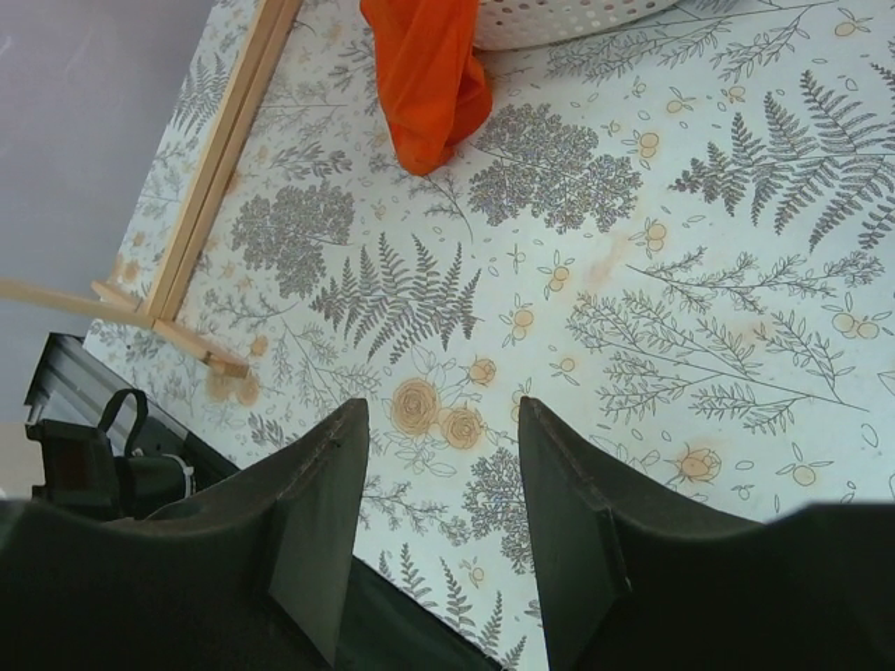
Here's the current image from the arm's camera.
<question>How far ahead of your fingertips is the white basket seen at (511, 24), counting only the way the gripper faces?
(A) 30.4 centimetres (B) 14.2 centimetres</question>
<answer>(A) 30.4 centimetres</answer>
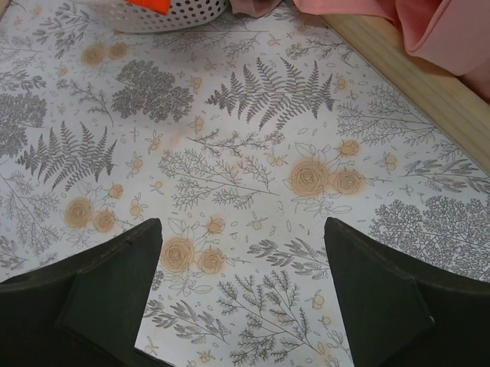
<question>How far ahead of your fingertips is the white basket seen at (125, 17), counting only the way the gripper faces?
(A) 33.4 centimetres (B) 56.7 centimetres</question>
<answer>(A) 33.4 centimetres</answer>
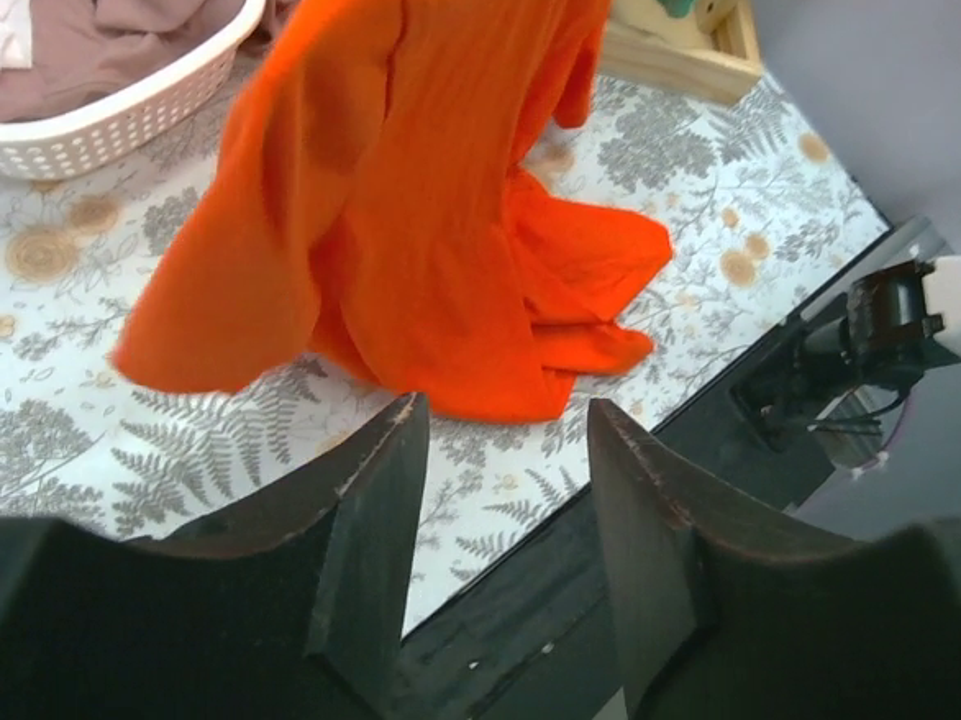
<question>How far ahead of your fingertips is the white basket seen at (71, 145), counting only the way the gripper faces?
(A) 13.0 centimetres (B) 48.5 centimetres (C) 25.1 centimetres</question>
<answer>(C) 25.1 centimetres</answer>
